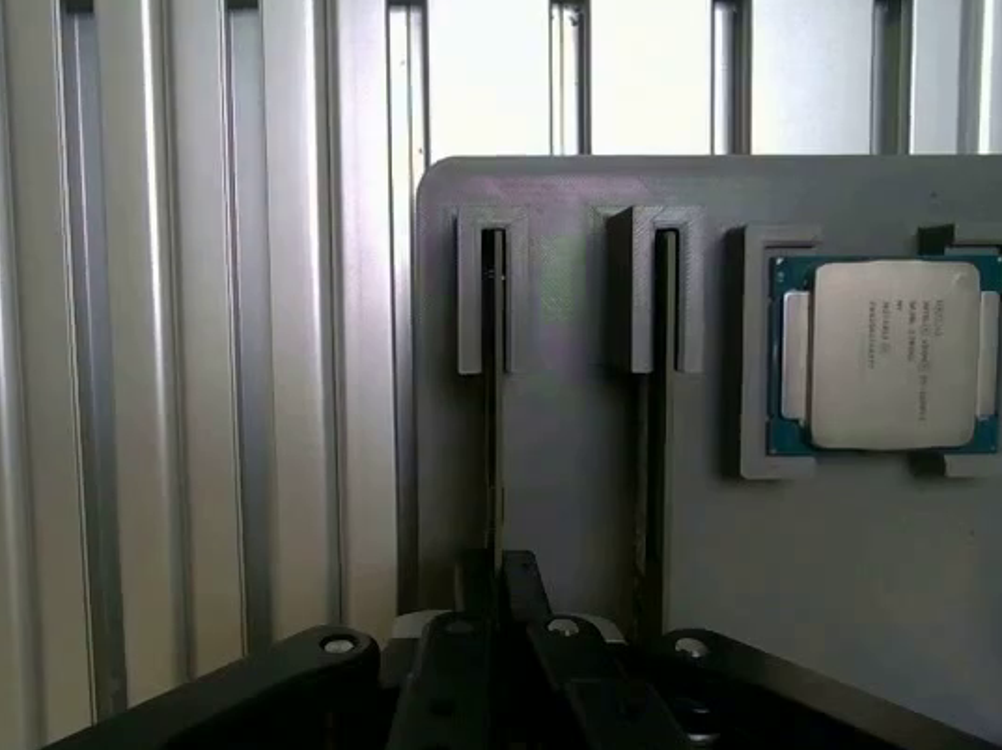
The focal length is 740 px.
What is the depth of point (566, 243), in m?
0.173
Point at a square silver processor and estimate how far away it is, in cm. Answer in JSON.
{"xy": [894, 336], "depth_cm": 16.0}
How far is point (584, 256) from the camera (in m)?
0.173
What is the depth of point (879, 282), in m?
0.160
